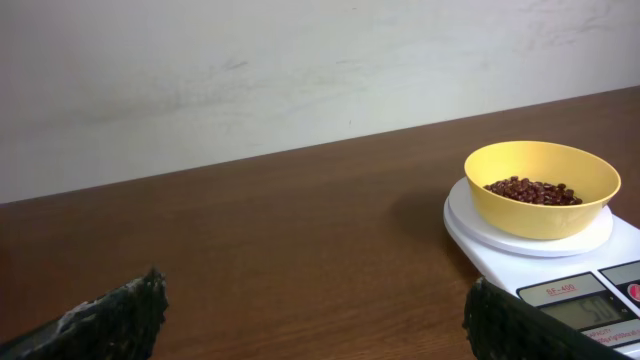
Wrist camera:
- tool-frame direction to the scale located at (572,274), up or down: down
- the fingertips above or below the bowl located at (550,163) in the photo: below
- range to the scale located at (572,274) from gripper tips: 273 mm
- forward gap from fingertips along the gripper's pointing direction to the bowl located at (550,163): 237 mm
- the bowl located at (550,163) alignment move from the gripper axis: 238 mm to the right, 58 mm down
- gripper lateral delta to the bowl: 238 mm to the right
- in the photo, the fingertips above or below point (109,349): above
